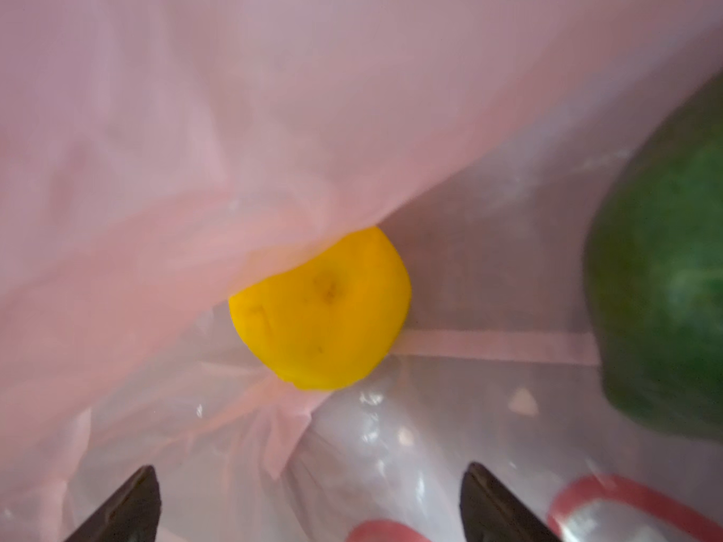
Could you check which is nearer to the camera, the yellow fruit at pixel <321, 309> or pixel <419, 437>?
The yellow fruit at pixel <321, 309>
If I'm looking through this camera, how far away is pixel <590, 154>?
131 mm
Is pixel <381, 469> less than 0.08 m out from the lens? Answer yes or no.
No
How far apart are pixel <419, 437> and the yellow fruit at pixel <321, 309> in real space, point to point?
67 mm
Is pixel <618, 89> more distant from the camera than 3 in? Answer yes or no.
Yes
